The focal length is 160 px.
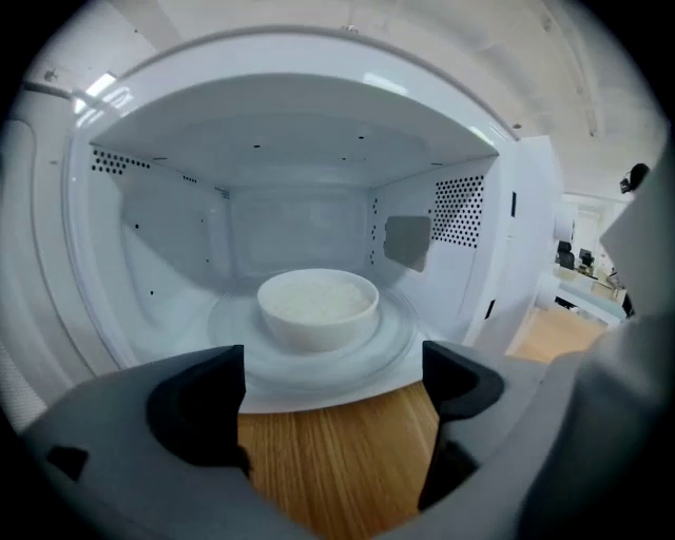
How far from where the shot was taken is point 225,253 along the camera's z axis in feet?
0.822

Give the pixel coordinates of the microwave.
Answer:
(158, 243)

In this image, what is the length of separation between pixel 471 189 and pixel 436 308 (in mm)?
131

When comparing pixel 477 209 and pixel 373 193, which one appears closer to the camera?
pixel 477 209

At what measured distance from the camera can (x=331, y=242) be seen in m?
0.330

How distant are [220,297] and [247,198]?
0.591 ft

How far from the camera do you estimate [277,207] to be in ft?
0.910

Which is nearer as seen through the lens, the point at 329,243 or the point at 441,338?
the point at 441,338

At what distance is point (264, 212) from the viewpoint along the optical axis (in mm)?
273

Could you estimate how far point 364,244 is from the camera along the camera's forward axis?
1.144 feet

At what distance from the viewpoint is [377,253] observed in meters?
0.306

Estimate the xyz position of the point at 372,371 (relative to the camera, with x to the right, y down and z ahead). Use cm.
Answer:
(2.8, 8.3, 11.6)

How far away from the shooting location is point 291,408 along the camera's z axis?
0.327ft

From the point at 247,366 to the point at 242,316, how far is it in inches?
2.89

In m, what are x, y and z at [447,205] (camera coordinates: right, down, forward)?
(0.115, -0.069, 0.142)

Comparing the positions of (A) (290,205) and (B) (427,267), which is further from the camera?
(A) (290,205)

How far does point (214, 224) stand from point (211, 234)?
0.76 inches

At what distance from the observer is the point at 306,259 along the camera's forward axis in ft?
1.079
